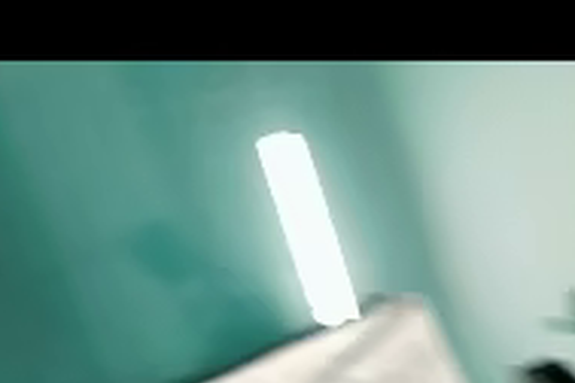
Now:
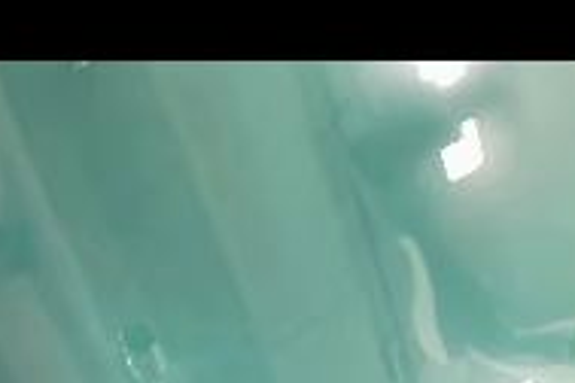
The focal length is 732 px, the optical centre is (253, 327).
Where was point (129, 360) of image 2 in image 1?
out of view
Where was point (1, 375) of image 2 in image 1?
out of view
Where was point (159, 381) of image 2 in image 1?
out of view
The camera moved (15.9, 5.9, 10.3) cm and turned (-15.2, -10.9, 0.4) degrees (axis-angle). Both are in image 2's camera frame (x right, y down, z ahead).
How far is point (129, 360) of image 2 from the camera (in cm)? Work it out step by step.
In image 1: out of view, so can't triangulate
Depth ≈ 33.7 cm
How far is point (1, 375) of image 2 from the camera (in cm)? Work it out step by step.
In image 1: out of view, so can't triangulate
Depth ≈ 31.3 cm
